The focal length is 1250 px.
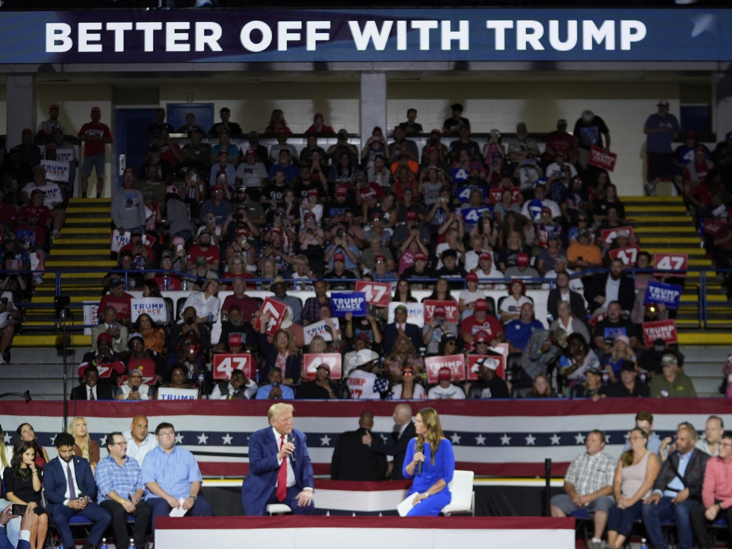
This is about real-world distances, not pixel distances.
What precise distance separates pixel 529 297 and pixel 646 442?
5.58 metres

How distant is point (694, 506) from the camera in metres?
12.8

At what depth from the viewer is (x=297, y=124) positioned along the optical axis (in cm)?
2621

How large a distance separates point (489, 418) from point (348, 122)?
41.2 feet

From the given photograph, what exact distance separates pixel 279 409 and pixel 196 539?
177 cm

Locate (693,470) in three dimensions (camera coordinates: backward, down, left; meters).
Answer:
(-13.08, 2.04, -3.42)

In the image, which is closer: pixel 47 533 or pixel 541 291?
pixel 47 533

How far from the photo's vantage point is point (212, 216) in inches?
793

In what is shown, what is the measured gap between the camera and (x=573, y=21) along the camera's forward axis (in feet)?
69.8

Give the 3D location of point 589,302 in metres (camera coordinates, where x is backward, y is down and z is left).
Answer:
(-18.75, 0.43, -3.35)

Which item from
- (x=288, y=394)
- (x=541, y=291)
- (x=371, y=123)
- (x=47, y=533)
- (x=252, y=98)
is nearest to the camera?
(x=47, y=533)

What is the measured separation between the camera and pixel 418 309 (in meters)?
17.8

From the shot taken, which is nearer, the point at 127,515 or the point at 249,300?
the point at 127,515

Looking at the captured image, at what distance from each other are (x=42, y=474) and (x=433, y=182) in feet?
32.5

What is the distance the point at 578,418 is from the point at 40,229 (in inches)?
400

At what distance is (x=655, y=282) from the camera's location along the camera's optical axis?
1795cm

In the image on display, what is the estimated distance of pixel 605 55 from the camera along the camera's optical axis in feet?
70.0

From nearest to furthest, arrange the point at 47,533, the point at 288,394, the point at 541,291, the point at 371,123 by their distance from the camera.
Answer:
the point at 47,533 < the point at 288,394 < the point at 541,291 < the point at 371,123

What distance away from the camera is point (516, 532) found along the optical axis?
10.5 metres

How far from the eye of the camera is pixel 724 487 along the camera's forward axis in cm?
1282

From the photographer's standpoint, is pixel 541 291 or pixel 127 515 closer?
pixel 127 515

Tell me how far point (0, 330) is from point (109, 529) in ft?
20.0

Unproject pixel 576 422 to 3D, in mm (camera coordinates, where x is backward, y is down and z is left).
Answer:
(-14540, 1725, -2442)
